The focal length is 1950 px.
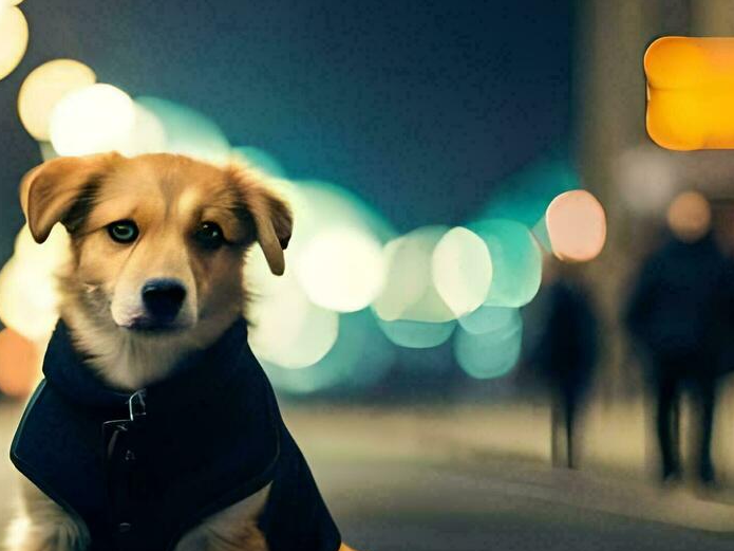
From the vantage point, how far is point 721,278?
52.1 feet

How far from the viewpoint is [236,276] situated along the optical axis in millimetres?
4914

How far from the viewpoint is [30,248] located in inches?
208

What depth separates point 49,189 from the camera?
4815 mm

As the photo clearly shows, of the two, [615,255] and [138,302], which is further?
[615,255]

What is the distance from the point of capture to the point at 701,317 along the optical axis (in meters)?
15.7

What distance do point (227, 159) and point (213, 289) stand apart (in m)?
0.50

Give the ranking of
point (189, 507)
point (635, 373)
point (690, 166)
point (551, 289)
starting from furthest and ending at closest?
point (635, 373), point (690, 166), point (551, 289), point (189, 507)

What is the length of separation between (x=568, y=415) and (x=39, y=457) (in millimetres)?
15904

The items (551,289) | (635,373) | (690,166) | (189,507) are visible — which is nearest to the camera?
(189,507)

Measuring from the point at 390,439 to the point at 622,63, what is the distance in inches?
1098

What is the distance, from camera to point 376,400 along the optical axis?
245 feet

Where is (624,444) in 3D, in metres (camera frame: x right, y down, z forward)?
(3.41, 2.24, 26.18)

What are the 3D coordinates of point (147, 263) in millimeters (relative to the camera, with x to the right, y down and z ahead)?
(-529, -29, 4688)

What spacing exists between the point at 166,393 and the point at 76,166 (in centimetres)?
61

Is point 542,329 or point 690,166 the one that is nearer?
point 542,329

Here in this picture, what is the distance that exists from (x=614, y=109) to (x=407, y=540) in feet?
155

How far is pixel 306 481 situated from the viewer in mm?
5101

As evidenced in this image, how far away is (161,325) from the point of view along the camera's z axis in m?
4.69

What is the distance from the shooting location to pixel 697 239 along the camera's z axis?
16206 mm

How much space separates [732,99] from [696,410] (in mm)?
20115

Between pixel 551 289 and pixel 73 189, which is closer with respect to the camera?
pixel 73 189

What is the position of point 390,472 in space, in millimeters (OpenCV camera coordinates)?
(247, 2082, 20725)
